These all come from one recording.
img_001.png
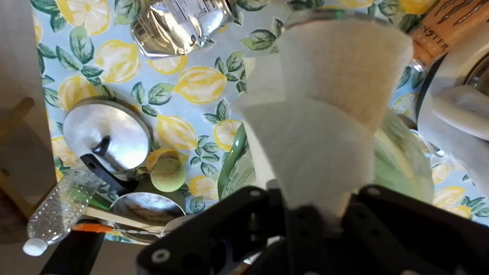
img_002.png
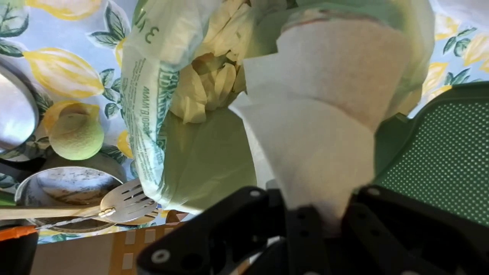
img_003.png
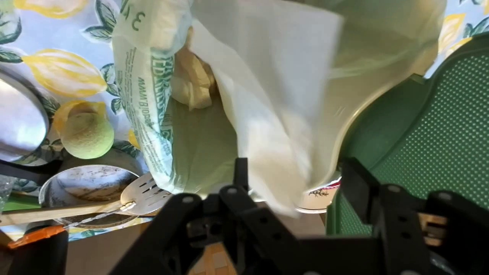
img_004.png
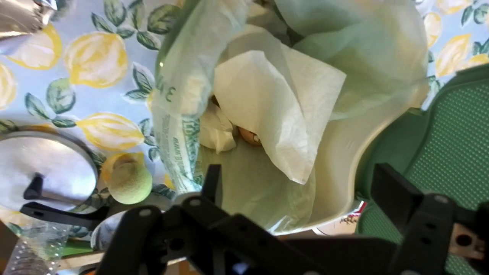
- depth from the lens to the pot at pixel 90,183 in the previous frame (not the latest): 51.4 cm
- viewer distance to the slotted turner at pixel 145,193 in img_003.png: 47.5 cm
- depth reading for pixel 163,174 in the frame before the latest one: 26.4 cm
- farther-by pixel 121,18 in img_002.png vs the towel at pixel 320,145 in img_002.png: 22.4 cm
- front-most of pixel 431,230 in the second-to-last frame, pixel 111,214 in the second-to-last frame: pixel 431,230 in the second-to-last frame
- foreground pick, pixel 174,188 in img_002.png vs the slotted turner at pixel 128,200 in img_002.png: pixel 174,188 in img_002.png
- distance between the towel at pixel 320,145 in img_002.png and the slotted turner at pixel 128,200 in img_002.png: 42.1 cm
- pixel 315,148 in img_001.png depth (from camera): 13.2 cm
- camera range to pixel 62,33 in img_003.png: 34.6 cm
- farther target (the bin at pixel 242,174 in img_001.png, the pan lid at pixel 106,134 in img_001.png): the pan lid
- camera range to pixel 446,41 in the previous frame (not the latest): 52.5 cm
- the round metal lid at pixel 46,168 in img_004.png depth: 42.1 cm
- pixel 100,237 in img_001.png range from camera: 65.5 cm
